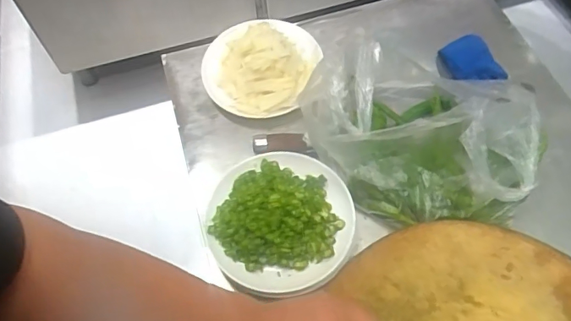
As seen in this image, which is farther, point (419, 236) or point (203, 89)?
point (203, 89)

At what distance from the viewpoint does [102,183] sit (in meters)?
1.883

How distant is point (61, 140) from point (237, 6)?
2.716 feet

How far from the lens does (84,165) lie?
1850mm

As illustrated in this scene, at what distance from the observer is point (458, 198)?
61.6 cm

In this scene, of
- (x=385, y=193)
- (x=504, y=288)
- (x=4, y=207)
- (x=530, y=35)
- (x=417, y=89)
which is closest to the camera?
(x=4, y=207)

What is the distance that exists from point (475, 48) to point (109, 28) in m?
1.216

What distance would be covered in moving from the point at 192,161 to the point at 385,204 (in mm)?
300

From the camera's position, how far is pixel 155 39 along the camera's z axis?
1.611m

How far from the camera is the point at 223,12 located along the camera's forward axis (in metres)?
1.626

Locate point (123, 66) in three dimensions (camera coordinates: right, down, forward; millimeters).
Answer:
(-622, -363, 1860)

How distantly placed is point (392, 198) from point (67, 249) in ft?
1.298

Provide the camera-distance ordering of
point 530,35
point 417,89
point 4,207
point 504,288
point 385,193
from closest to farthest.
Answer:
point 4,207
point 504,288
point 385,193
point 417,89
point 530,35

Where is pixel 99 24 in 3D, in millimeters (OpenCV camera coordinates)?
(-600, -441, 1557)

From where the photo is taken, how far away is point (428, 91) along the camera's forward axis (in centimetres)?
74.4

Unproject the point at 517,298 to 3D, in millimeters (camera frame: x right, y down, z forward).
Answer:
(251, 150, 526)

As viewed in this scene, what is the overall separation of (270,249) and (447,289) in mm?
217

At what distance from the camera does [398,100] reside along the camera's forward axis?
0.756 m

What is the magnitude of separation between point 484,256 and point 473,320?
7.5 cm

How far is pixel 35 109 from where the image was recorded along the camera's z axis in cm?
204.3

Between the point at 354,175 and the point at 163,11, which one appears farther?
the point at 163,11

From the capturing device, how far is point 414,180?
0.610 meters
